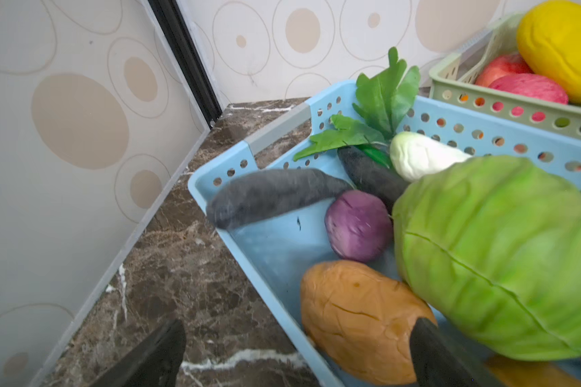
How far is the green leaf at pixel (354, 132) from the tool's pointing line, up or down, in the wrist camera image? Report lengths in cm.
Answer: 4cm up.
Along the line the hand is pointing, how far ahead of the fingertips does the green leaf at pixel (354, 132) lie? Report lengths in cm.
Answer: 18cm.
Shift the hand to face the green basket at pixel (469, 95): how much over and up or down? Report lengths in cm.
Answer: 17cm to the right; 8cm up.
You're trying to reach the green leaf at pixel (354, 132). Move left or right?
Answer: Right.
